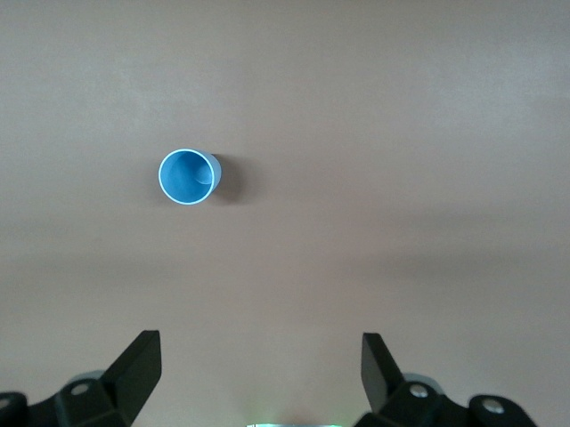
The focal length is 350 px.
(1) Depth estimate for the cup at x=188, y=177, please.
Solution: About 56.7 centimetres
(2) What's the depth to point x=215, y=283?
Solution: About 62.4 centimetres
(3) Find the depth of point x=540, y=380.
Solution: About 64.5 centimetres
